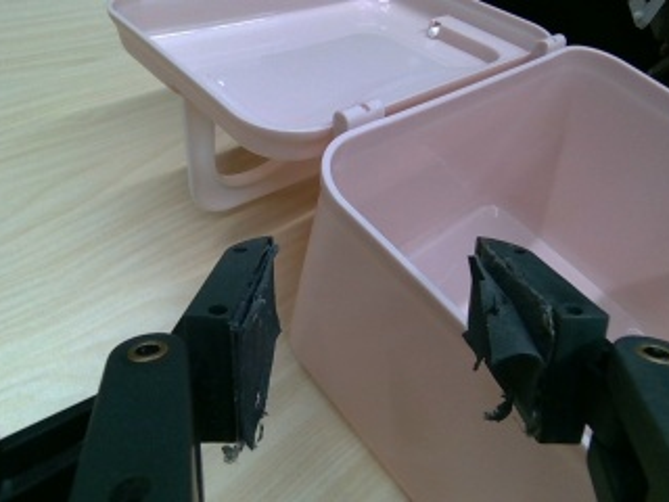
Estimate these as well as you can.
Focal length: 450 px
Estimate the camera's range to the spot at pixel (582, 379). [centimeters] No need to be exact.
roughly 7 cm

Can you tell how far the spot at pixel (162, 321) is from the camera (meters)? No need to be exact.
roughly 0.24 m

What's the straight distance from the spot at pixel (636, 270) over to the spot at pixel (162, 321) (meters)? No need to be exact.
roughly 0.29 m

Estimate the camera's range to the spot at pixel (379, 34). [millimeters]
roughly 305 mm

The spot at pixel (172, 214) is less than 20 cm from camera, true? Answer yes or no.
no

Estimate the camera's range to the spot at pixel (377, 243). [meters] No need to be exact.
roughly 0.14 m

